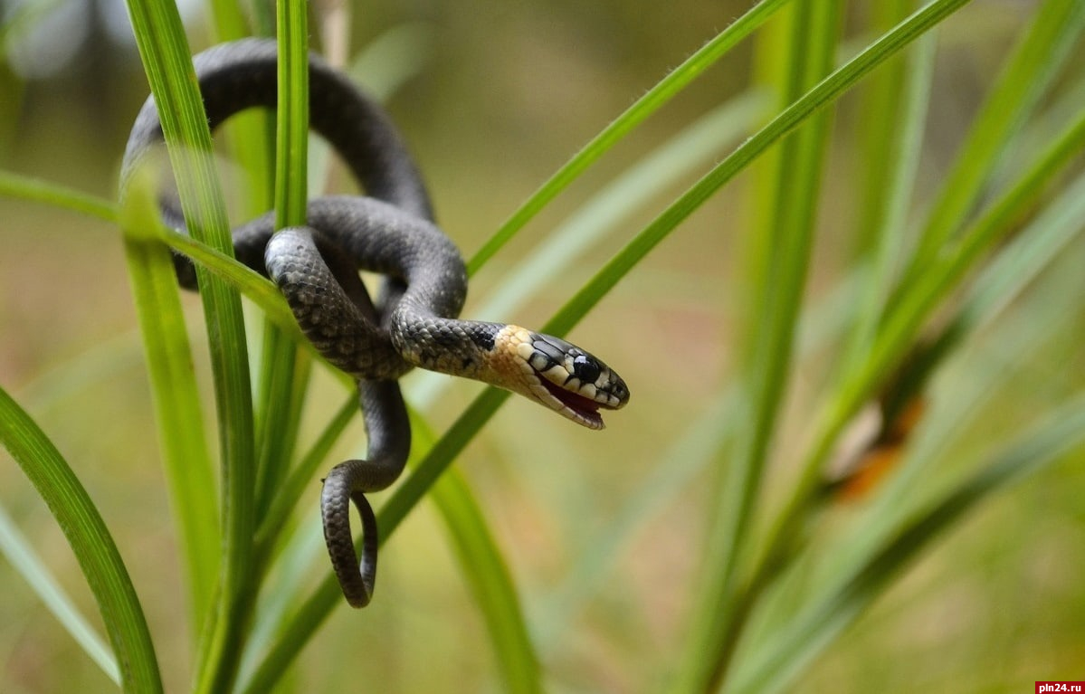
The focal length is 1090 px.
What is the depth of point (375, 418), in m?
0.129
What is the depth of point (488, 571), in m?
0.146
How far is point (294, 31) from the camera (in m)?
0.108
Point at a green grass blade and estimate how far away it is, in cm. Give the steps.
Position in the image: (173, 397)
Opposite edges: (137, 182), (199, 628)
Size in the image = √((199 - 137)² + (628 - 182)²) = 450 px
True size ≈ 5.0 cm
Distance = focal length · true size / size in the image = 1090 · 5.0 / 450 = 12.1 cm
